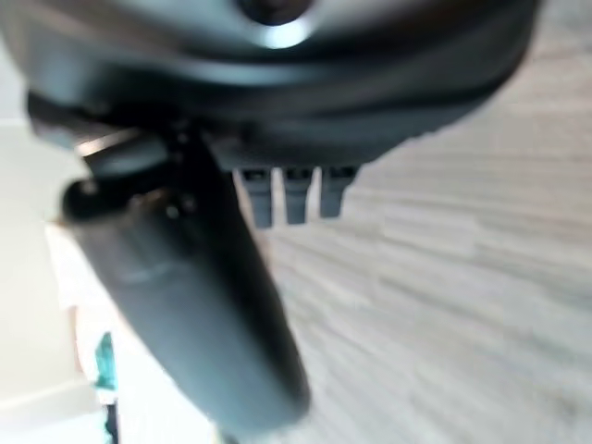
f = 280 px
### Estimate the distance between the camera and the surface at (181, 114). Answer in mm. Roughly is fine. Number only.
55

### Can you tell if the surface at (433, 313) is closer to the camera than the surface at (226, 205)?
No

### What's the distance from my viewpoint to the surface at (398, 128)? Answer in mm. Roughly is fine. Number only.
63

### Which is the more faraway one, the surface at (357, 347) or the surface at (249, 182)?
surface at (357, 347)

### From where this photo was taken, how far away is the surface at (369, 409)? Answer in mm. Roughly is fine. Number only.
1003

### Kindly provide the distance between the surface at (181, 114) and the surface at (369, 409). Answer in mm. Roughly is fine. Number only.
1187

